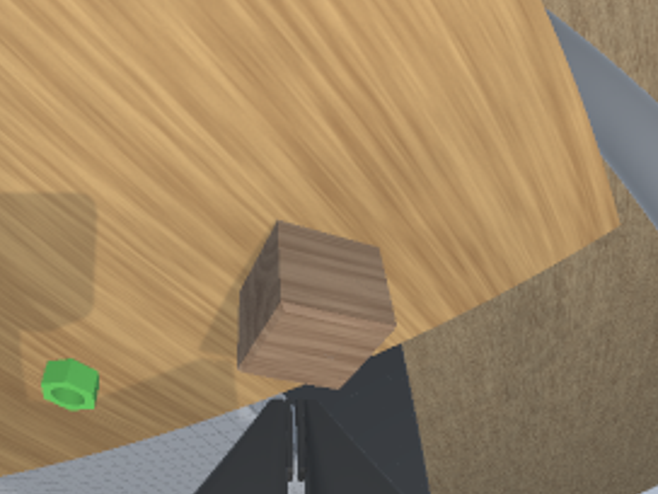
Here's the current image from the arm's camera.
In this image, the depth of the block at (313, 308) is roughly 11.4 centimetres.
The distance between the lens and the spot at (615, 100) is 50.2 centimetres.
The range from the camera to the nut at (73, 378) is 16.4 centimetres.
